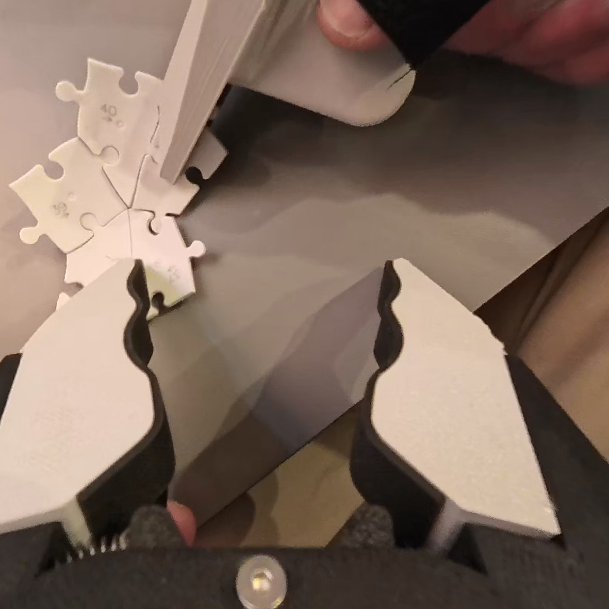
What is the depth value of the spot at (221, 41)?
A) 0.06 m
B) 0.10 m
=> B
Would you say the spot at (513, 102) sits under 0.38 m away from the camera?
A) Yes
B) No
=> A
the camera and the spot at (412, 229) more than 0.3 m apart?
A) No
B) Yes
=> A
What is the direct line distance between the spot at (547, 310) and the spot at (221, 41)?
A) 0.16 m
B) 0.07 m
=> A
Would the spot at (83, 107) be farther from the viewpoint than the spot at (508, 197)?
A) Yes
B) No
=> B
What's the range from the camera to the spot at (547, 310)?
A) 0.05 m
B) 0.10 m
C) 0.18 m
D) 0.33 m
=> C
